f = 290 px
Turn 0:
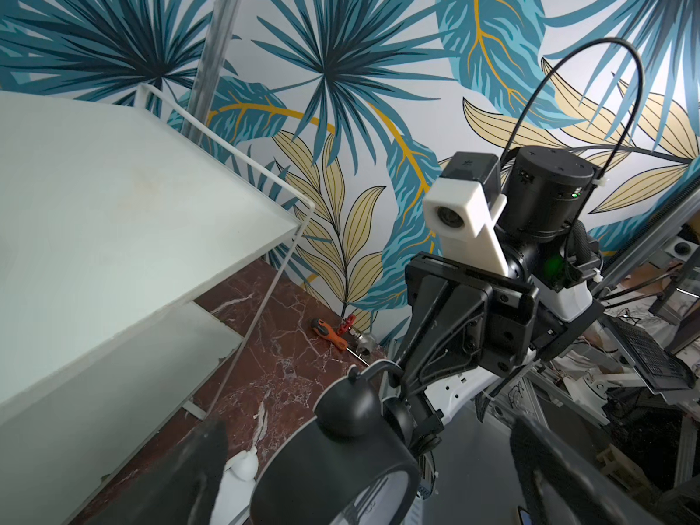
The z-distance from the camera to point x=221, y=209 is 25.5 cm.
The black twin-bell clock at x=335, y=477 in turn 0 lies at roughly 13.4 cm from the camera.
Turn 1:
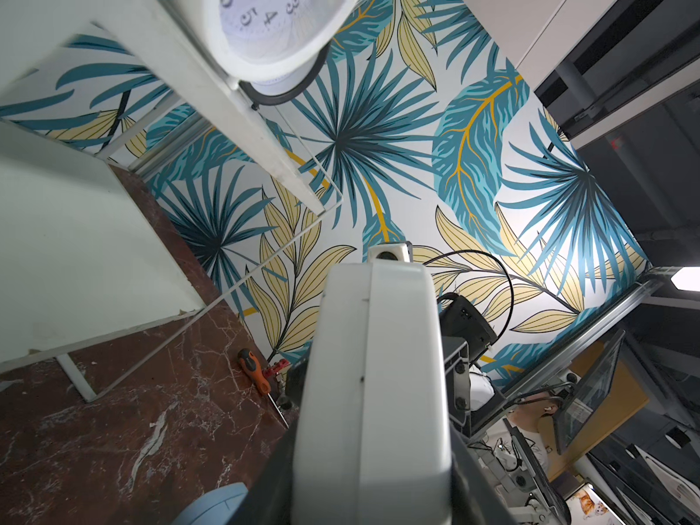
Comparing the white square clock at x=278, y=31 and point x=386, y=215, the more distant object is point x=386, y=215.
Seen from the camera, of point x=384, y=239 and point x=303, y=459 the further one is point x=384, y=239.
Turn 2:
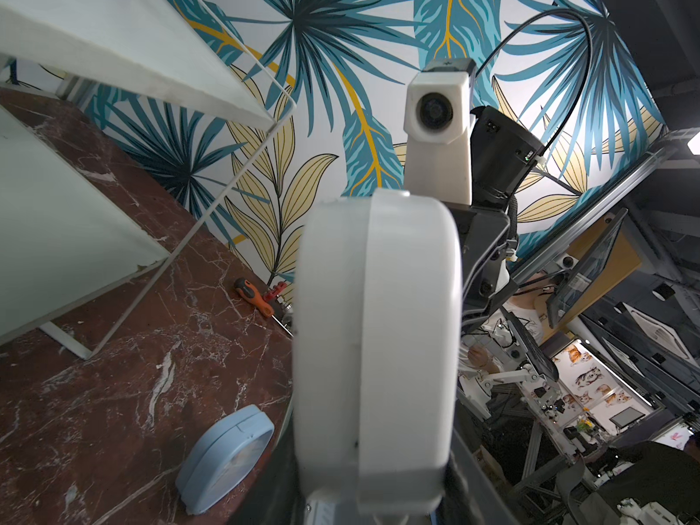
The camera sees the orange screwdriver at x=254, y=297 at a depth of 64.3 cm.
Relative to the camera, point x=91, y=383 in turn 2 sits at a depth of 34.7 cm.
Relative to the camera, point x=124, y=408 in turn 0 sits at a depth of 27.1 cm.
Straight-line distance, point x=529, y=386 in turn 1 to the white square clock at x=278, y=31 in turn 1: 86.8 cm.
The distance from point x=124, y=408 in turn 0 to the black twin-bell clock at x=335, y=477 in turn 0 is 23.6 cm.
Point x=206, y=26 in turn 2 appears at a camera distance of 65.0 cm.
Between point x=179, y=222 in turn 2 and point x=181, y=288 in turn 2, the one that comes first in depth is point x=181, y=288 in turn 2.
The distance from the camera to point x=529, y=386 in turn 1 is 72.8 cm.
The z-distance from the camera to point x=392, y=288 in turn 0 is 79.5 cm.
